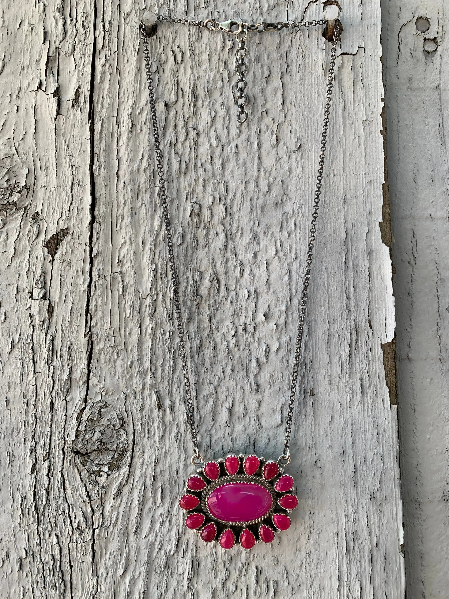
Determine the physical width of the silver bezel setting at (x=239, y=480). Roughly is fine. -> 3 centimetres.
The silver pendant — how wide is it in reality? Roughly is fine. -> 5 centimetres.
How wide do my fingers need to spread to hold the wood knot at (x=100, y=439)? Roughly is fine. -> 2 centimetres.
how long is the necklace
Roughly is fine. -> 22 centimetres.
